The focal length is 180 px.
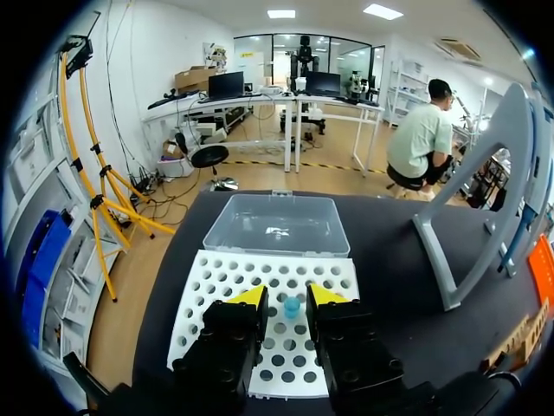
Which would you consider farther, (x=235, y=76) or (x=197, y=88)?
(x=197, y=88)

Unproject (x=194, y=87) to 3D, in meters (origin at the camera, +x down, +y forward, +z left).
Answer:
(-1.926, 1.985, 1.368)

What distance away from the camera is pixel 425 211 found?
228 millimetres

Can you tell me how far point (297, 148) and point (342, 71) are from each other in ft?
14.677

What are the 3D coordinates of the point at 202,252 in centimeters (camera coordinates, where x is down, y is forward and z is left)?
(3.0, 14.3, 7.1)

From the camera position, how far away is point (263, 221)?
23.8cm

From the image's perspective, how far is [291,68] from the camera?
82.11 inches

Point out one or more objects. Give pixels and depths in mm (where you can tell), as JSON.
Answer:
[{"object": "clear lid", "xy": [278, 224]}, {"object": "white perforated tray", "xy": [216, 287], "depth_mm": 120}]

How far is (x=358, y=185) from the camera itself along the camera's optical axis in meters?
1.656

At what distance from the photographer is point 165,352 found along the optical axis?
0.120 metres

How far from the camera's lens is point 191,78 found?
1.796 m

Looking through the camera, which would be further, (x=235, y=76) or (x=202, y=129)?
(x=202, y=129)

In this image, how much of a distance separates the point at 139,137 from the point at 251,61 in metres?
4.219

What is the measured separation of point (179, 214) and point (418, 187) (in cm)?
188.5

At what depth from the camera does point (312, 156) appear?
2041mm

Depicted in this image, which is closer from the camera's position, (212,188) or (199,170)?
(212,188)

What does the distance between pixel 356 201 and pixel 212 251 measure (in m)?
0.238

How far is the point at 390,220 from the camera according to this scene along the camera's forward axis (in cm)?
26.1
